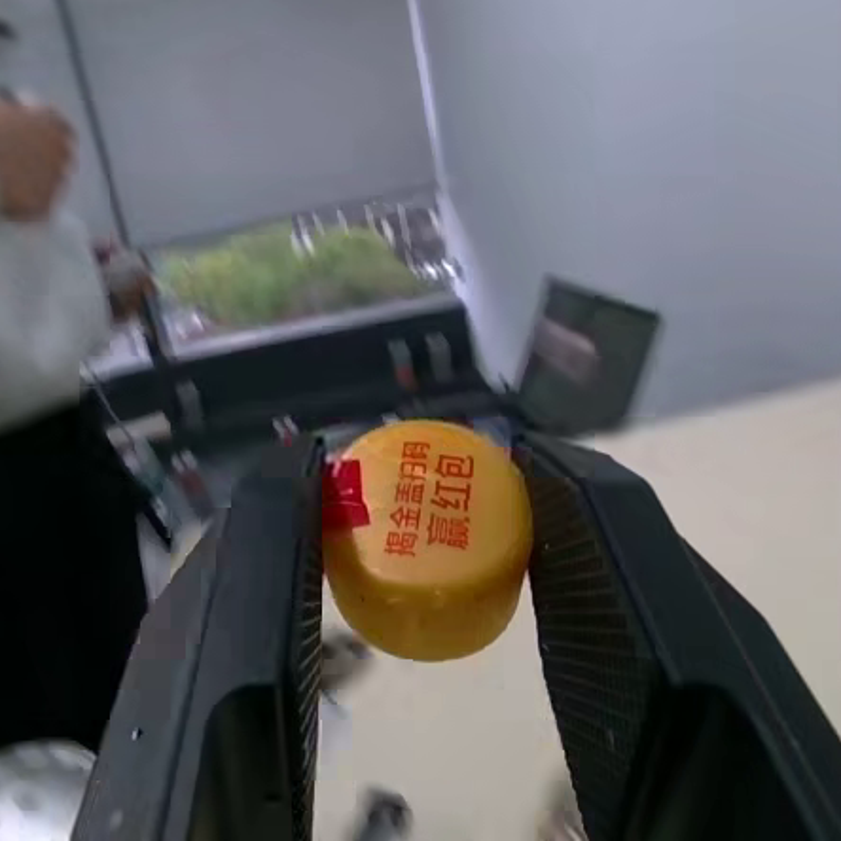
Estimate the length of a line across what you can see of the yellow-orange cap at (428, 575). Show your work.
True span ≈ 3.0 cm
Opposite edges: (428, 421), (428, 660)
Span in the image = 660 - 421 = 239 px
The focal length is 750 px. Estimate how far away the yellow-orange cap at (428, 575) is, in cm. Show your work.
Depth = focal length · true span / span in the image = 750 · 3.0 / 239 = 9.4 cm
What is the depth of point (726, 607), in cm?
6.5
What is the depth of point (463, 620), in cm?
8.7
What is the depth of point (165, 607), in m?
0.068
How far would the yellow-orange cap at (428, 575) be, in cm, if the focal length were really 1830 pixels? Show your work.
Depth = focal length · true span / span in the image = 1830 · 3.0 / 239 = 23.0 cm
